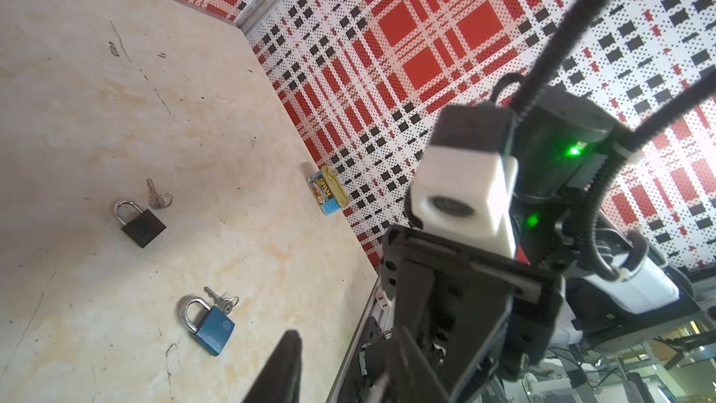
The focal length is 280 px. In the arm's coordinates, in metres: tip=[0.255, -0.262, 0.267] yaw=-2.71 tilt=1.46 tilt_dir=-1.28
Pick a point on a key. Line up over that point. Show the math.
Key: at (154, 196)
Spot straight below the gripper: below the image
Error right in the image ~ -0.053 m
Error up in the image ~ 0.220 m
Image right, in the arm's axes = (cos(yaw), sin(yaw)) = (cos(-2.71), sin(-2.71)) = (-0.908, -0.418)
Image up, in the arm's axes = (-sin(yaw), cos(yaw)) = (0.418, -0.908)
Move = error right * image right + error up * image up = -0.053 * (-0.908, -0.418) + 0.220 * (0.418, -0.908) = (0.140, -0.178) m
New position = tip + move = (0.255, -0.262) + (0.140, -0.178) = (0.395, -0.440) m
Distance to move = sqrt(0.140**2 + (-0.178)**2) = 0.226 m
Lined up to begin with (within 0.02 m)? 0.226 >= 0.02, so no
